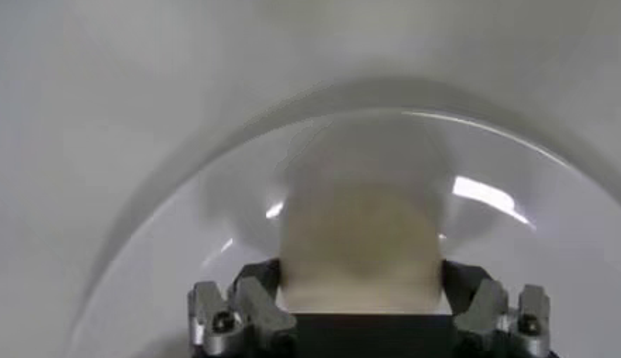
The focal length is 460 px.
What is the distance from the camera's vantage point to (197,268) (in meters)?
0.23

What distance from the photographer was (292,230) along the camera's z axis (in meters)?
0.23

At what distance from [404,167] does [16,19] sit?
22.4 centimetres

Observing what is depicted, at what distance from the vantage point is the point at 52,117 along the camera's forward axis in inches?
9.98

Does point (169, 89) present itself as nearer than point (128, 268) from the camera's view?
No

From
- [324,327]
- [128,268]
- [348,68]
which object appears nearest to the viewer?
[324,327]

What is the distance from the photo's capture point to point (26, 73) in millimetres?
255

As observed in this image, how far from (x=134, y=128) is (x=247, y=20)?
84 mm

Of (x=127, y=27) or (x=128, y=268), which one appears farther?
(x=127, y=27)

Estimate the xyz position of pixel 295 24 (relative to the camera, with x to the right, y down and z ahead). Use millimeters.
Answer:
(-8, -85, 251)

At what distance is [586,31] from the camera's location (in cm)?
24.5

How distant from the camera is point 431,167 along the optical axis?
0.23 m

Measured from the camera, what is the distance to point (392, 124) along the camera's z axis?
8.81 inches

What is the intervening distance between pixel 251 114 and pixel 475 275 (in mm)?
139

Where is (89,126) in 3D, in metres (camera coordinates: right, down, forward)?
(-0.118, -0.028, 0.253)

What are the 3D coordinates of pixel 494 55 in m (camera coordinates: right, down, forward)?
(0.102, -0.068, 0.246)

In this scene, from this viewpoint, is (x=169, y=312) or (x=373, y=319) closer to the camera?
(x=373, y=319)

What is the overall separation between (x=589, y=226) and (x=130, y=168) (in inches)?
9.52

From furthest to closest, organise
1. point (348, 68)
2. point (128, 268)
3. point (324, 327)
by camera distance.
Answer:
1. point (348, 68)
2. point (128, 268)
3. point (324, 327)

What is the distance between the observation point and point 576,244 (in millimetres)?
231

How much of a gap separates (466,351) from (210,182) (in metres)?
0.14

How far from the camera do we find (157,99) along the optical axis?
0.826 ft

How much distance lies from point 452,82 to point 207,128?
136 millimetres
